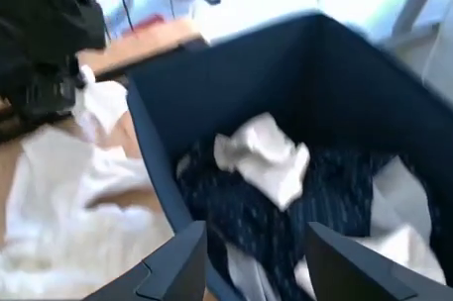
What three-part shift, in the hand's frame, reaches the bin at <340, 68>? 13.2 centimetres to the right; 4.5 centimetres up; 32.7 centimetres forward
how far in front of the tool tip is the dark navy patterned garment at <340, 188>, along the approach 21.4 centimetres
From the wrist camera, does the dark navy patterned garment at <340, 188> show up left or right of the gripper? right
